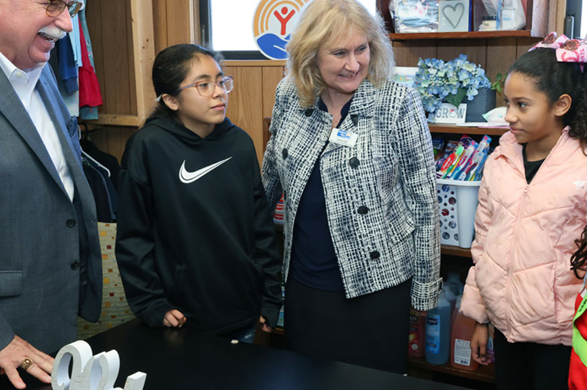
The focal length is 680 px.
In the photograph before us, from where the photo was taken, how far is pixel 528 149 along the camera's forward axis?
72.8 inches

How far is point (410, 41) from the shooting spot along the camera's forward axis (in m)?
2.66

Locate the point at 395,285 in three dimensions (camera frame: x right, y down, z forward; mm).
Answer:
(302, 267, 1971)

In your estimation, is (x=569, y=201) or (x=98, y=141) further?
(x=98, y=141)

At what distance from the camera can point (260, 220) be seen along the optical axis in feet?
6.68

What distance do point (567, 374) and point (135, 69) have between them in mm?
2563

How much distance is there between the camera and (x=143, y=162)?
189 centimetres

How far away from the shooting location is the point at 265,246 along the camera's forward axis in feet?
6.62

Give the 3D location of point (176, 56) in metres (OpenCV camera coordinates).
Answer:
(-0.33, -0.39, 1.95)

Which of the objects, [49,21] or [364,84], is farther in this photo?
[364,84]

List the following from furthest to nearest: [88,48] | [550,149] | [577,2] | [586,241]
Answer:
[88,48]
[577,2]
[550,149]
[586,241]

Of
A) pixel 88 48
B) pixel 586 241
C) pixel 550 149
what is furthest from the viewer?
pixel 88 48

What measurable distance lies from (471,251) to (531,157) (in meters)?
0.40

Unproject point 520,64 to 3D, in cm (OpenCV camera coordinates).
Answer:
(61, -35, 179)

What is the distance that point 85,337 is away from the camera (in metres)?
2.19

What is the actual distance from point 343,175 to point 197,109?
0.45 metres

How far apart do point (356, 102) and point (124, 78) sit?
6.63 ft

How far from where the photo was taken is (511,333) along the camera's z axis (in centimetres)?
177

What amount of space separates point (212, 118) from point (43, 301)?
0.68 meters

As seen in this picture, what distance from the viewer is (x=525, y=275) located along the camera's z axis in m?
1.72

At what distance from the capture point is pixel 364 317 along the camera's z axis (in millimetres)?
1983

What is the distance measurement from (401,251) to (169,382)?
0.84 meters
